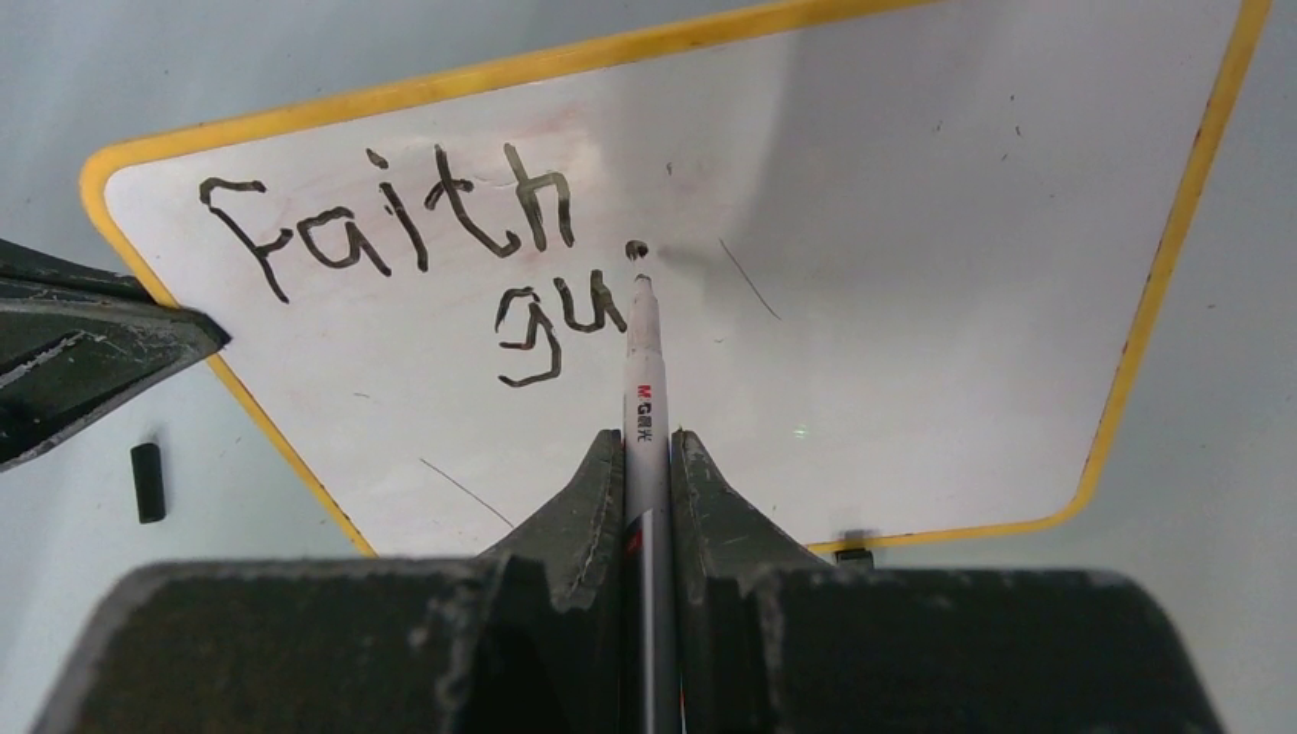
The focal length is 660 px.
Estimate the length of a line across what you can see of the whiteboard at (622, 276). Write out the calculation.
Real size ≈ 30.0 cm
Endpoints: (147, 282), (1168, 271)
Size in pixels = √((1168 - 147)² + (282 - 271)²) = 1021 px
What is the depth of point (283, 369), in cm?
21.9
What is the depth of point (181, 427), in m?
0.35
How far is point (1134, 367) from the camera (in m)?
0.21
